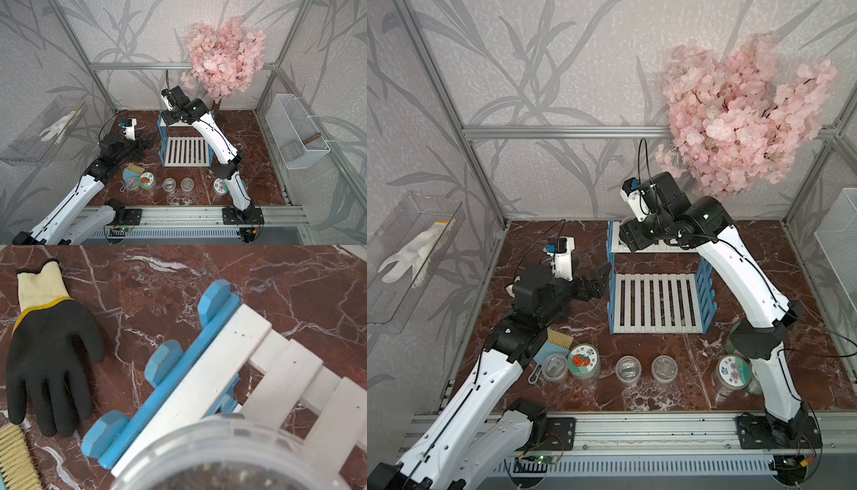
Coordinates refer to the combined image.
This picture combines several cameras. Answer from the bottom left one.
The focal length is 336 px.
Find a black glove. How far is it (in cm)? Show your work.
Location: (52, 366)
Edges: (45, 435), (65, 284)
Apparent size = √((65 − 45)² + (435 − 284)²) = 152 px
True size ≈ 20.3 cm
Distance = focal length × true size ÷ apparent size = 336 × 20.3 ÷ 152 = 44.9 cm
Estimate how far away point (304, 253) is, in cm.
51.3
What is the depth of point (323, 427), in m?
0.156
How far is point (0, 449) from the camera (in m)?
0.423
